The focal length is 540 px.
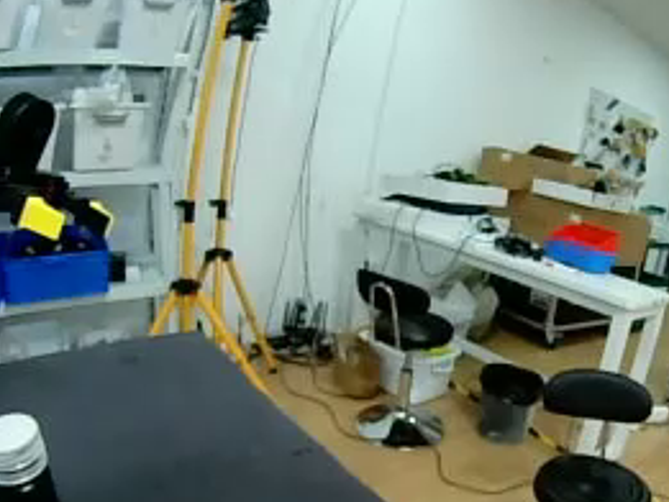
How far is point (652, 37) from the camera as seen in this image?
12.072ft

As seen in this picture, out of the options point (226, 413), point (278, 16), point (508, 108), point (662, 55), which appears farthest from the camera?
point (662, 55)

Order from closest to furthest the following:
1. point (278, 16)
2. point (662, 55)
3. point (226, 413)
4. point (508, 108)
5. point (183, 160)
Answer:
point (226, 413) < point (183, 160) < point (278, 16) < point (508, 108) < point (662, 55)

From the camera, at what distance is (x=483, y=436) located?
197.6 cm

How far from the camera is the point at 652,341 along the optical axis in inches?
68.27

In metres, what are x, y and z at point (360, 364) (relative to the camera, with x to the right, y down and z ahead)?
(0.106, 0.486, 2.300)

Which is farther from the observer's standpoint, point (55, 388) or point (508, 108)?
point (508, 108)

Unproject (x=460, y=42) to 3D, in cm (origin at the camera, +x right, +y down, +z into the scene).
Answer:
(63.2, -122.8, 292.9)

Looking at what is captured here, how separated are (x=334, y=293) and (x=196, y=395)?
2.232m

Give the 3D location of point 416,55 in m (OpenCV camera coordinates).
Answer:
(0.375, -1.077, 2.815)

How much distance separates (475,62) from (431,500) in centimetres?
245.8

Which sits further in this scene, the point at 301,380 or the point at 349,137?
the point at 349,137

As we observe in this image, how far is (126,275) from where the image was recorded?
205.9 cm

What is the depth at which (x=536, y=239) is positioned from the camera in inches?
110.60

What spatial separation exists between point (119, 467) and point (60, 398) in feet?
0.728

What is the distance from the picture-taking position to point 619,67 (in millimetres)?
3682

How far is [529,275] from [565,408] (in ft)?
2.220

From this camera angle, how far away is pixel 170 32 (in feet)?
5.894

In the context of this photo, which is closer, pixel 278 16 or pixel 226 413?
pixel 226 413

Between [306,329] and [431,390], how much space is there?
0.843 m

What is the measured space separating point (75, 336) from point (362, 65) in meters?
1.846

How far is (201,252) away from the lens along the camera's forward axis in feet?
8.005

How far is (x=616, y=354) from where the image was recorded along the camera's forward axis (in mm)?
1558
